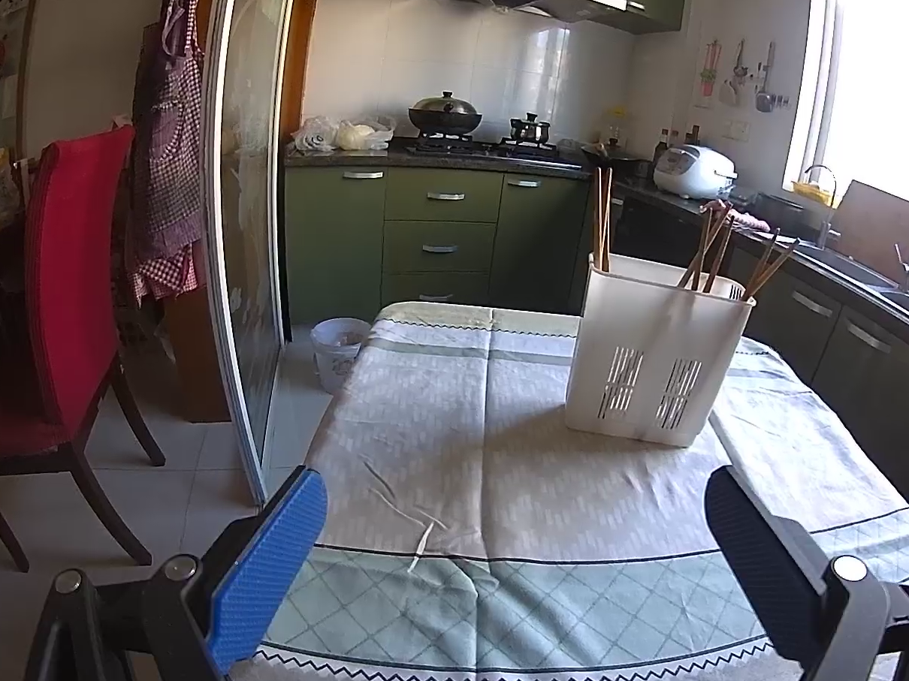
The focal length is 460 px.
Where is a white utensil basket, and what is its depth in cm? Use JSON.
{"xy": [653, 351], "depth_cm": 38.1}
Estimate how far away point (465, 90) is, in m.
2.054
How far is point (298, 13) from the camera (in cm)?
142.5
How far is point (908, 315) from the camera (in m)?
0.748
